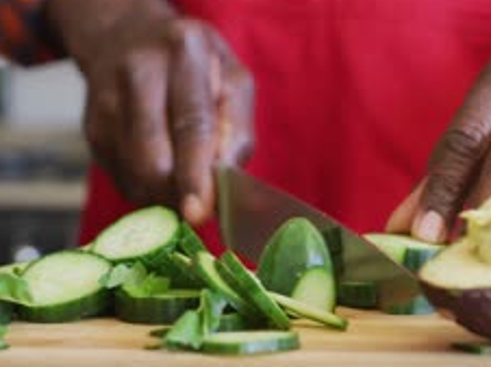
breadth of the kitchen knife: 1.5 in
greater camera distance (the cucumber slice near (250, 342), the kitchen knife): the kitchen knife
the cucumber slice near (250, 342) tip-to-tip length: 1.6 in
